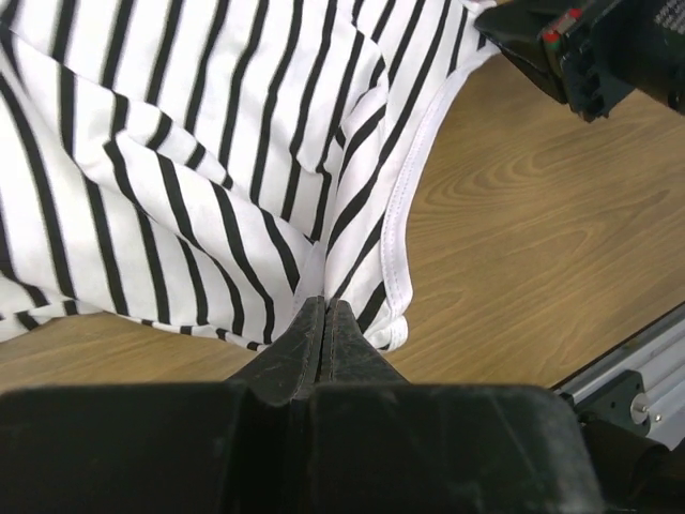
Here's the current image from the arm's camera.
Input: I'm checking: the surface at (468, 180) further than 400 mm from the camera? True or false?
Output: False
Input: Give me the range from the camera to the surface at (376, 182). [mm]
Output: ~252 mm
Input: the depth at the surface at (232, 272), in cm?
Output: ~23.0 cm
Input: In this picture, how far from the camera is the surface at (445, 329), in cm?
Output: ~31.1 cm
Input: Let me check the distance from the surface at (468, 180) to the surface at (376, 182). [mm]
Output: ~98 mm
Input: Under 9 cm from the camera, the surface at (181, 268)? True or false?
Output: False
